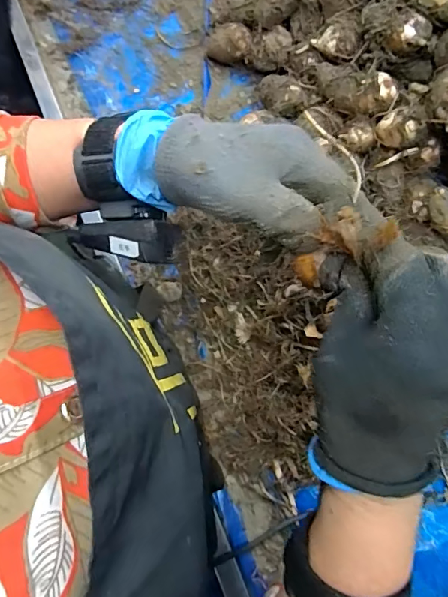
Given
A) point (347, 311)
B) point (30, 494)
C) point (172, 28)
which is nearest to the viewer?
point (30, 494)

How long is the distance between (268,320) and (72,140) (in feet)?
0.793

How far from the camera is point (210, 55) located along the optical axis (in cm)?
51.9

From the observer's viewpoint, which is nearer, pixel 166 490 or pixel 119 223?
pixel 166 490

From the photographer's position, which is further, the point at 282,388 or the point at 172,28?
the point at 172,28

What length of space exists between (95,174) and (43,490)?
0.599 ft

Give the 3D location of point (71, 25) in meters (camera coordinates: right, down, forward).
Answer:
(-0.187, -0.339, 0.557)

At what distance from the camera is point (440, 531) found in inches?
16.39

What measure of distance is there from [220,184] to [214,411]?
266 millimetres

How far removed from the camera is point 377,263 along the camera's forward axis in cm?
19.2

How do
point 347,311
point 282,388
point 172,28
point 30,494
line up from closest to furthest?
1. point 30,494
2. point 347,311
3. point 282,388
4. point 172,28

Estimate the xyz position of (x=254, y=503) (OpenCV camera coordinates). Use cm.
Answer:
(3.0, 19.5, 43.5)

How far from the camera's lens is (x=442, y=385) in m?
0.184

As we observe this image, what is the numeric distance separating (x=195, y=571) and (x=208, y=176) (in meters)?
0.206

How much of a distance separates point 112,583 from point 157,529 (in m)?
0.031

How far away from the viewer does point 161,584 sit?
21.1cm

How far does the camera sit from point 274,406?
42.1 centimetres

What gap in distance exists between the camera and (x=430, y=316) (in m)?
0.180

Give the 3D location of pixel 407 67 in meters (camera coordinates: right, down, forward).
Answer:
(0.188, -0.237, 0.438)

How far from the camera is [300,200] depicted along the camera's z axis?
0.230m

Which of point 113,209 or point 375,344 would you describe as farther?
point 113,209

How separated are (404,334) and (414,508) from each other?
0.327 ft

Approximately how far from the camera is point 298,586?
23.6cm
